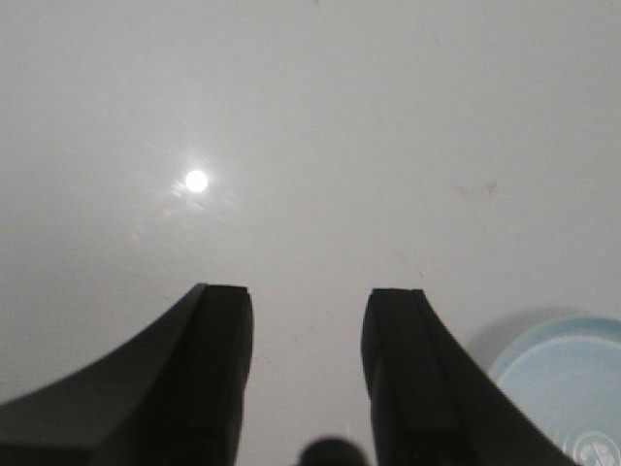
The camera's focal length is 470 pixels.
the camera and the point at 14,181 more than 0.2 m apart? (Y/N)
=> Y
